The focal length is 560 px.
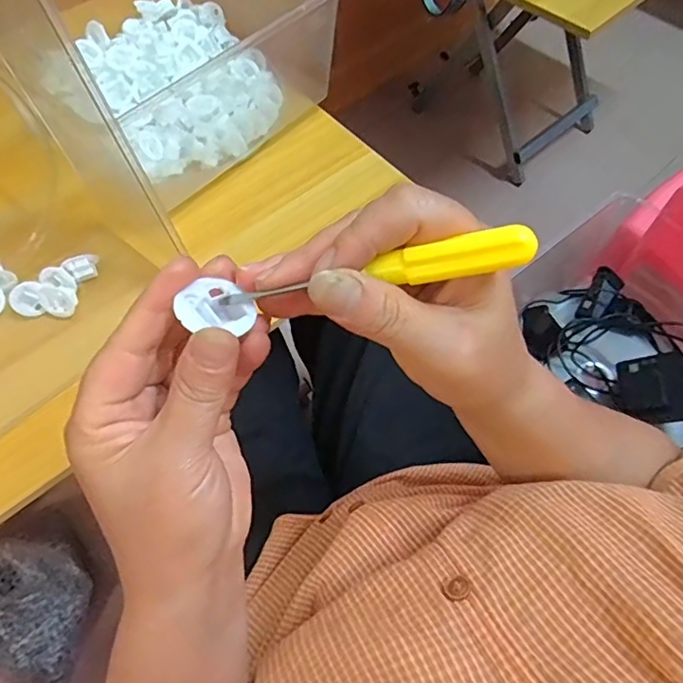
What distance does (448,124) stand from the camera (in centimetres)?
155.7

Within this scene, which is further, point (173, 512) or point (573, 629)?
point (573, 629)

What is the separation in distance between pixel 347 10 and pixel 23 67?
114.8cm

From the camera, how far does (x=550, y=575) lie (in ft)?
0.870

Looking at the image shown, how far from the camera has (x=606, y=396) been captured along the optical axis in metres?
0.698

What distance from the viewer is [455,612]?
0.265m

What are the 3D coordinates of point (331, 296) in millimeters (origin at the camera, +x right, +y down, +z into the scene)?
(-4, -17, 204)

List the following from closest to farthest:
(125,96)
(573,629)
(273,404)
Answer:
(573,629) < (273,404) < (125,96)

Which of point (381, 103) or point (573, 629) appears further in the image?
point (381, 103)

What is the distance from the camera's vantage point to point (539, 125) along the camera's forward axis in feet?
5.058

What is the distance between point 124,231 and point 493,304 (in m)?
0.457

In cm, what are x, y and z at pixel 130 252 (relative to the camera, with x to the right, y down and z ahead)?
(-21.0, -9.0, 56.0)

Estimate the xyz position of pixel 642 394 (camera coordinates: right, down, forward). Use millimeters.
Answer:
(353, 61, 648)

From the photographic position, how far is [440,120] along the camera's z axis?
5.199 ft

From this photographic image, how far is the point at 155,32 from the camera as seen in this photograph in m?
0.678

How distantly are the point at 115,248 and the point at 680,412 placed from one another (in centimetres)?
64.4

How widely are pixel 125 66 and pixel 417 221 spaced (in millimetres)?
592

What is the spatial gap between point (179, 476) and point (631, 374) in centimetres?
61.2

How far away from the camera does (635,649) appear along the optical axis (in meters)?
0.227

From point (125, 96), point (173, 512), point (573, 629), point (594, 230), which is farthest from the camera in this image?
point (594, 230)

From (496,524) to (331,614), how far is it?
9.8 centimetres

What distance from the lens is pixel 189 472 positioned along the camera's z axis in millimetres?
222

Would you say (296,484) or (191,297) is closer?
(191,297)
